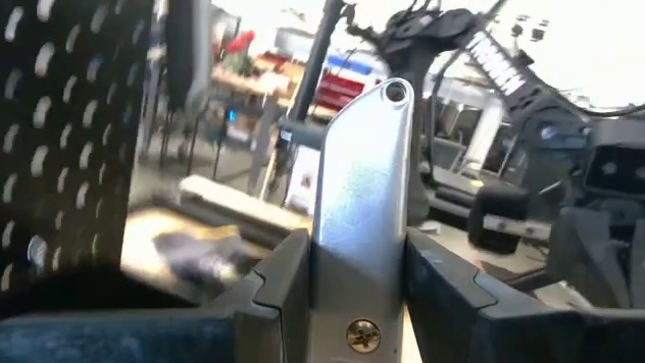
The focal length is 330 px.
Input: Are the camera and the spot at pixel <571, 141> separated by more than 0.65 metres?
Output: no
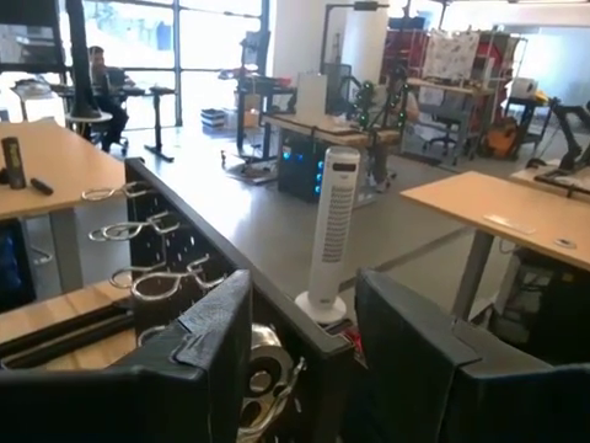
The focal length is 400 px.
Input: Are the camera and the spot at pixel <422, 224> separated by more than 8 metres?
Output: no
